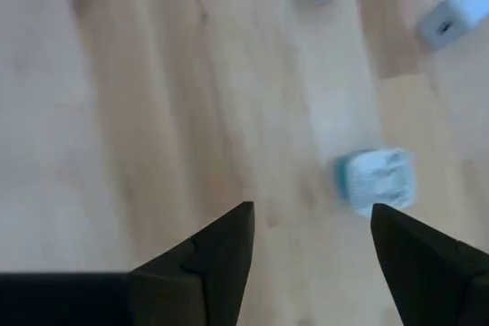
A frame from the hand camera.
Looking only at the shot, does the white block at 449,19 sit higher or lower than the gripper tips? Higher.
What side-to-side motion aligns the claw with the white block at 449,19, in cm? Right 8.3 cm.
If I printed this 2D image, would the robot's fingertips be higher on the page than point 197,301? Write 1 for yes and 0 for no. 1.
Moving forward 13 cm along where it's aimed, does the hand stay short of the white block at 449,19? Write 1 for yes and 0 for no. 0
